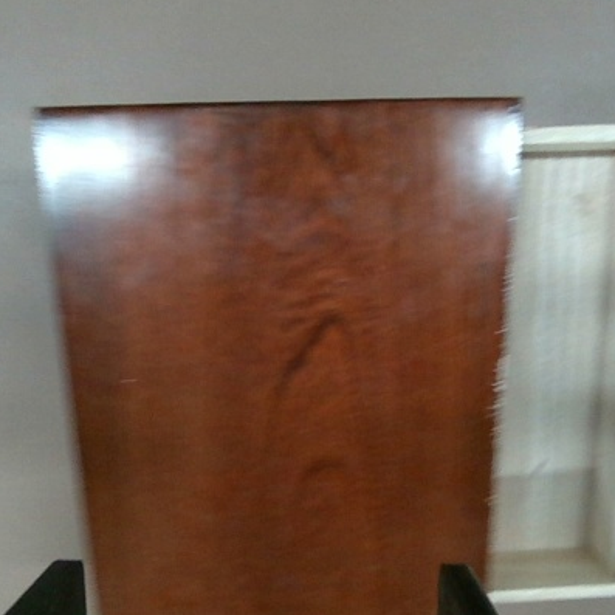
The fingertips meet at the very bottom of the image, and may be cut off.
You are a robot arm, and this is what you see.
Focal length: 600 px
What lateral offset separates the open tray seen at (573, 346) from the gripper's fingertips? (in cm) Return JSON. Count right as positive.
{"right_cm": 20.9}
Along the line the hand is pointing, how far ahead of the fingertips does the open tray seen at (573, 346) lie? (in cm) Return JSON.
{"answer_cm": 27.6}
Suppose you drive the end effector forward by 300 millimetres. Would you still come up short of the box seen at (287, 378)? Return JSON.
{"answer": false}
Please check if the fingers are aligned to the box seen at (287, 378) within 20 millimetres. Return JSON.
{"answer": false}
